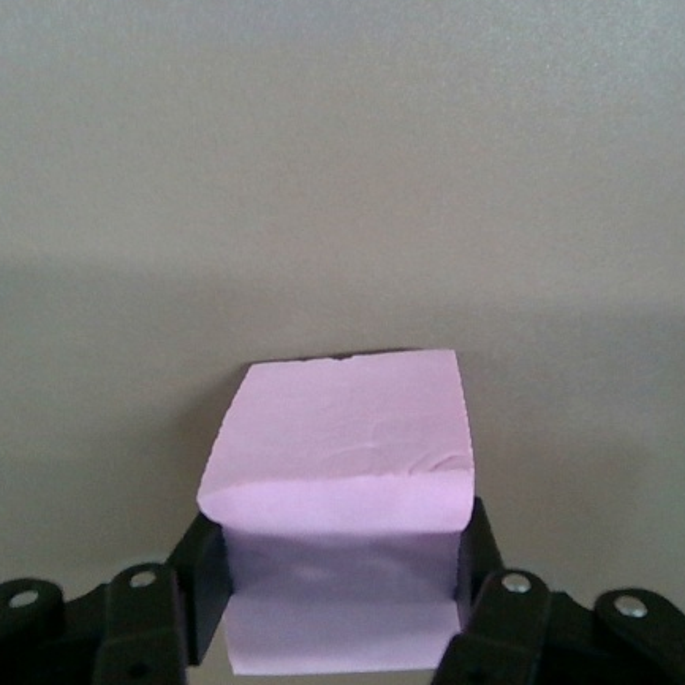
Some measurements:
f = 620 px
Operator: how much distance between gripper fingers and the purple block
Use millimetres. Digits only.
Robot: 40
